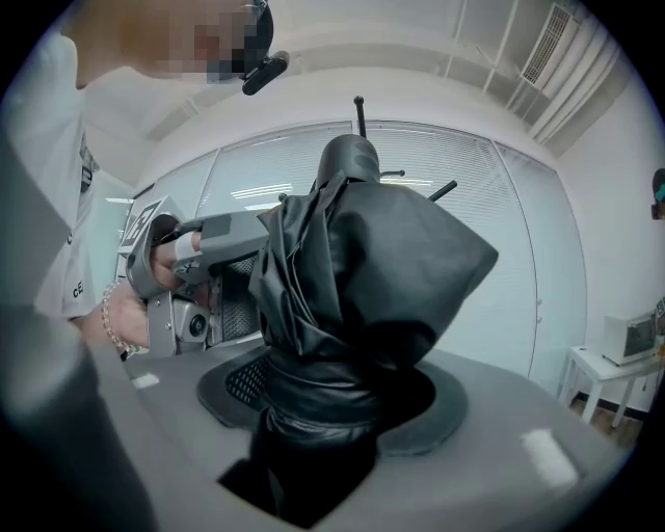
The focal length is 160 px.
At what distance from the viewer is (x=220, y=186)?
1.112 metres

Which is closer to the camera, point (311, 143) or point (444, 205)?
point (444, 205)

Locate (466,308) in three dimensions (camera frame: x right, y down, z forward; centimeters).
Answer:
(71.3, 24.2, 67.3)

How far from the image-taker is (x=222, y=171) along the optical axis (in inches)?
45.21

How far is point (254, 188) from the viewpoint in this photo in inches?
40.78

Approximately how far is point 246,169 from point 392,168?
3.701ft

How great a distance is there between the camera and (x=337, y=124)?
1.057 m

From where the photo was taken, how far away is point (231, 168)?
3.729 ft

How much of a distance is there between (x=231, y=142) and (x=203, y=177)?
1.476 feet

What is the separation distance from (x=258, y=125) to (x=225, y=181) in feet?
2.321

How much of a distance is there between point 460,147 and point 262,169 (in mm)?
1606

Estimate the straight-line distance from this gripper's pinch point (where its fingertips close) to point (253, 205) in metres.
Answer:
1.154

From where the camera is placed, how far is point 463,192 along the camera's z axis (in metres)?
0.805

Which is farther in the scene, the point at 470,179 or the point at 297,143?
the point at 297,143

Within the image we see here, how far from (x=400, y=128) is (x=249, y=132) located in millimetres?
1400

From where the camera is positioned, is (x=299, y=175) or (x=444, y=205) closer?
(x=444, y=205)

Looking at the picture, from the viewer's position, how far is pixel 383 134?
98.0cm

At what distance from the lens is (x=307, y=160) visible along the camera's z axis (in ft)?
3.321

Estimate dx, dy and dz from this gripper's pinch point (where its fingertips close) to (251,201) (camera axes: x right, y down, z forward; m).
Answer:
(-0.573, -0.498, 0.909)

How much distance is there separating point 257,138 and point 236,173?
0.414m

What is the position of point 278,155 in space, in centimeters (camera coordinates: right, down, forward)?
(-42.5, -85.3, 106.7)

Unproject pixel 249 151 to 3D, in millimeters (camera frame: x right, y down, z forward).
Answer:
(-745, -1008, 1143)

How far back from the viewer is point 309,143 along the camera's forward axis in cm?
104.7

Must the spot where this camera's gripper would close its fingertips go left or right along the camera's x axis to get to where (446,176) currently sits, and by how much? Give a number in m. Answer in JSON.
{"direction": "right", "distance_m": 0.773}
